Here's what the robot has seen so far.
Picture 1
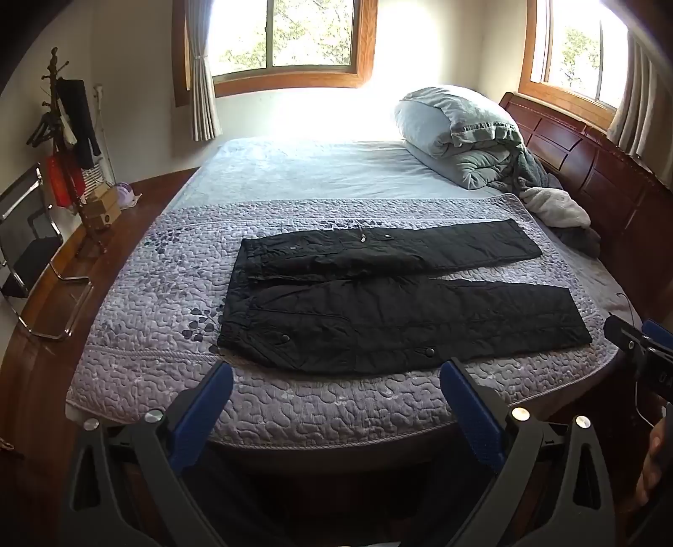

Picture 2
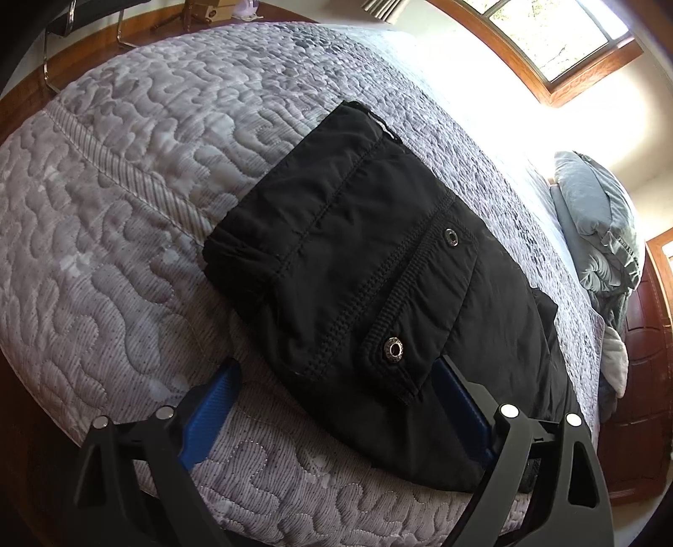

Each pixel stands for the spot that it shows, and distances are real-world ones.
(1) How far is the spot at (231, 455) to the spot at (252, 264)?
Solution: roughly 9 cm
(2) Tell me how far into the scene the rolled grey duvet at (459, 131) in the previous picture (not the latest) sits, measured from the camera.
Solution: The camera is 92 cm from the rolled grey duvet at (459, 131) in the previous picture (not the latest).
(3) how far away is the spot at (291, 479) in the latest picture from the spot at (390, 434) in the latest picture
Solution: 6 cm
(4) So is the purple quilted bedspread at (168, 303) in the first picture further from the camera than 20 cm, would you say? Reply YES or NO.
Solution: YES
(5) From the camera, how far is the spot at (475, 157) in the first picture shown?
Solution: Roughly 100 cm.
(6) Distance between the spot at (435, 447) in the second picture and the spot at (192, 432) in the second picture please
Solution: 12 cm or so.
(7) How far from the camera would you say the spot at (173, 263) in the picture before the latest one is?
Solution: Roughly 60 cm.
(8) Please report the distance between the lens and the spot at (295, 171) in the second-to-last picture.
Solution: That's 110 cm.
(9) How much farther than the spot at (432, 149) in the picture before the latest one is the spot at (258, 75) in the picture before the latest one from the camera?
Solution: The spot at (258, 75) in the picture before the latest one is farther by 47 cm.
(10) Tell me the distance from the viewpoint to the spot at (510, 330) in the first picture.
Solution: Roughly 49 cm from the viewpoint.
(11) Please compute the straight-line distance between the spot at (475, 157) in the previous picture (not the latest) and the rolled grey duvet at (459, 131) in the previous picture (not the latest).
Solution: It comes to 16 cm.
